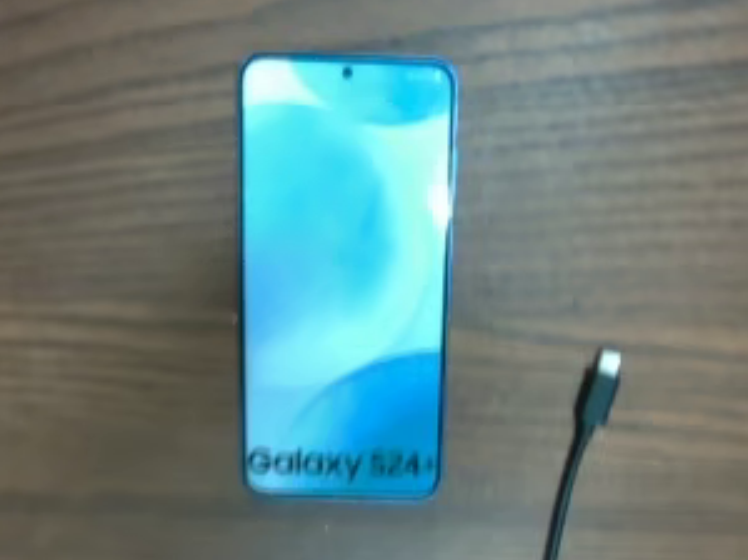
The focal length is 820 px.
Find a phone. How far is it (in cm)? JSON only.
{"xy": [348, 118], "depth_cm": 27.8}
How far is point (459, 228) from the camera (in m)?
0.296
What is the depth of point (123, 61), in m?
0.279
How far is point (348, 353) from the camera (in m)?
0.296
